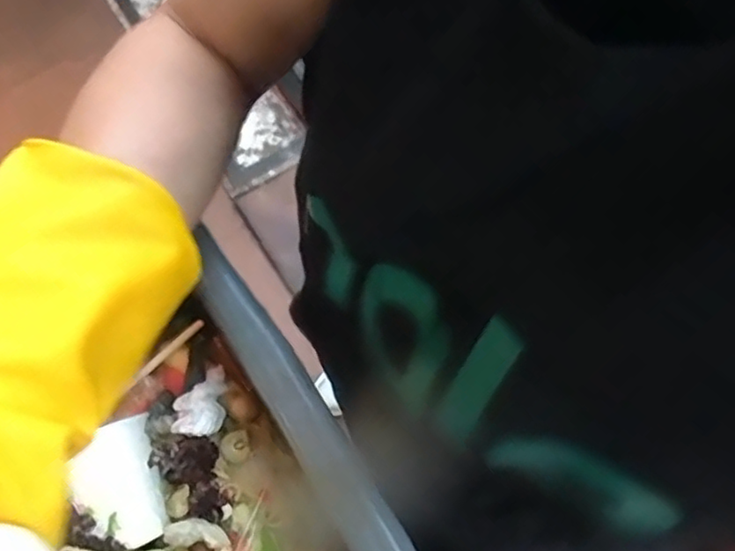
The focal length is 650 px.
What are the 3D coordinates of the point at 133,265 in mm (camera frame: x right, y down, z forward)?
(-94, -4, 257)

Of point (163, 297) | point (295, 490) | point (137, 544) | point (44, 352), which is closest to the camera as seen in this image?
point (44, 352)

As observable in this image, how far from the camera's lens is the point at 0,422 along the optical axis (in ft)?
0.671

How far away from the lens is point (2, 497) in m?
0.197

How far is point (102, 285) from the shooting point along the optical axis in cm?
24.5

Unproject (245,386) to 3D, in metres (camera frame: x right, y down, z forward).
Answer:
(-0.089, 0.081, 0.467)

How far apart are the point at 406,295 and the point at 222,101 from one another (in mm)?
131

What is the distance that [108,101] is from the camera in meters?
0.285

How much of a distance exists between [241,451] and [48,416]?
246 millimetres

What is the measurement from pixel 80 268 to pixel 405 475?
0.305 meters

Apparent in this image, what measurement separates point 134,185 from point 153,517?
23.9cm

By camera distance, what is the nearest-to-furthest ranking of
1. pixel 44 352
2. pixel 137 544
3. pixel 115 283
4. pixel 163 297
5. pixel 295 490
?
pixel 44 352
pixel 115 283
pixel 163 297
pixel 137 544
pixel 295 490

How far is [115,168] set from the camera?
27.1 centimetres

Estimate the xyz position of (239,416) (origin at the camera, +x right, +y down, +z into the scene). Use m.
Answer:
(-0.091, 0.101, 0.459)

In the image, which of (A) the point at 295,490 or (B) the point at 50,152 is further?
(A) the point at 295,490

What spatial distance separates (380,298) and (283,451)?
0.216 m

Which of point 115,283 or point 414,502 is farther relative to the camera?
point 414,502

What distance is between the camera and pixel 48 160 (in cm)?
26.2

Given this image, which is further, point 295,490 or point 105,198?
point 295,490

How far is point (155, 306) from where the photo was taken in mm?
276

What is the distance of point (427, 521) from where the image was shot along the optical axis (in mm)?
502

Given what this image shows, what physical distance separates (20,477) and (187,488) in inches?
9.33

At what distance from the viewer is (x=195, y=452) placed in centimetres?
43.6
